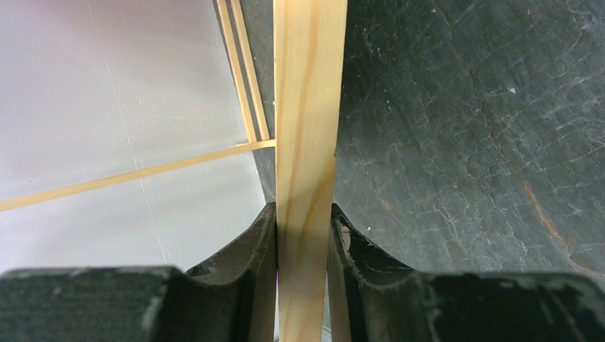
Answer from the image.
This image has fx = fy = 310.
Not the pixel distance, the real one: how far is the point at <551, 32> from the point at <507, 241>? Reply in plain English.
Somewhere around 181 mm.
Tell which is farther away: the point at <116, 34> or the point at <535, 23>. Reply in plain English.
That's the point at <116, 34>.
Depth estimate for the point at <92, 162>, please. Reply in plain English.
Around 572 mm.
What's the range from the camera to the point at <551, 32>? Reply in plain English.
Looks like 225 mm.
Depth reading at the point at <507, 241>? Reply in plain English.
290 mm or so.
Estimate the camera's range to the point at <479, 193>. Reply in plain English.
About 300 mm from the camera.
What's the range from the camera to the point at <139, 87>? Reply in plain English.
Roughly 621 mm from the viewpoint.
